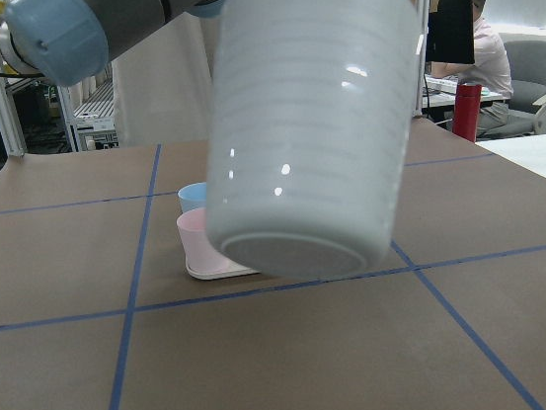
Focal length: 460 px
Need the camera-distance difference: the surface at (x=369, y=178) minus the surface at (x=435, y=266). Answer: -51.2 centimetres
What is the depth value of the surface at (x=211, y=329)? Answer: 55.7 centimetres
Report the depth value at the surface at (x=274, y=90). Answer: 15.0 centimetres
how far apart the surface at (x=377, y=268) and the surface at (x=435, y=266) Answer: 8.3 centimetres
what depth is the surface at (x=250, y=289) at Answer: 62.9 centimetres
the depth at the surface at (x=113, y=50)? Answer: 43.9 centimetres
